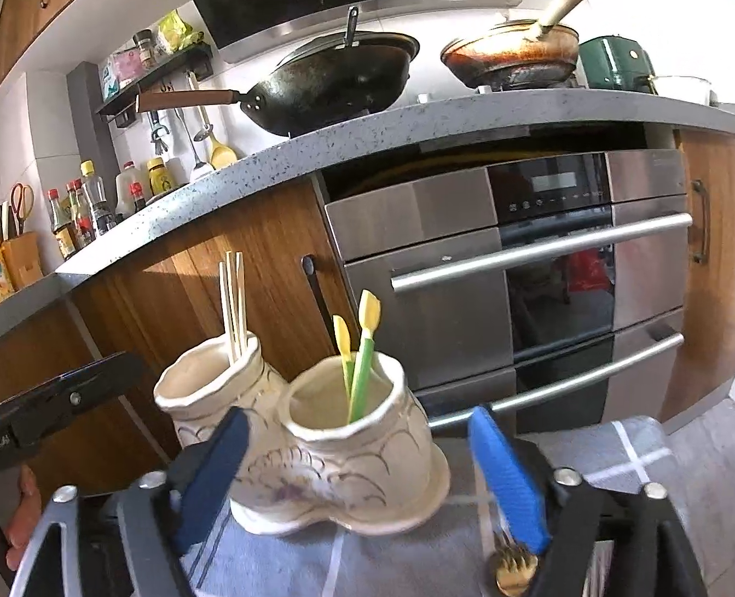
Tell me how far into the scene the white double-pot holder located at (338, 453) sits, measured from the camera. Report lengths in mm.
166mm.

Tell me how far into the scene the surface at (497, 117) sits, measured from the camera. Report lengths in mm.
314mm.

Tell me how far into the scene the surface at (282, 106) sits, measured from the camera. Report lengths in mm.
498mm.

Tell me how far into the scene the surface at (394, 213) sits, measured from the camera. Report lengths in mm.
385mm.

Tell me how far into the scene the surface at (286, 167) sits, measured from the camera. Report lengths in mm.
337mm.

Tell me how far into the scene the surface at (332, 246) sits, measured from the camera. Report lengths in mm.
403mm.

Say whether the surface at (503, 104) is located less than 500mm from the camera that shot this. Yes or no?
Yes.

